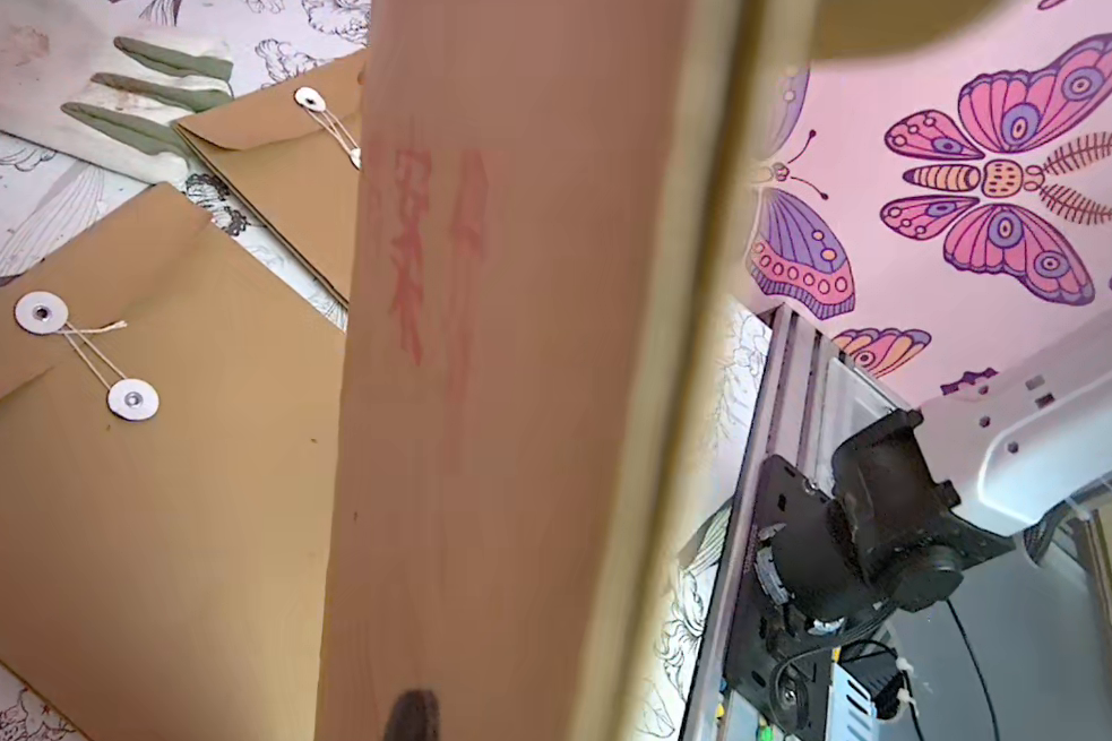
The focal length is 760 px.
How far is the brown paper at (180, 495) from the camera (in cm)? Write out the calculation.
True size ≈ 23.4 cm
Opposite edges: (21, 678), (329, 324)
Size in pixels = √((329 - 21)² + (678 - 324)²) = 469 px
Depth = focal length × true size / size in pixels = 760 × 23.4 / 469 = 37.9 cm
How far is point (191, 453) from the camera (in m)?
0.395
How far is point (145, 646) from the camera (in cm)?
33.4
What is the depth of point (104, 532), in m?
0.353
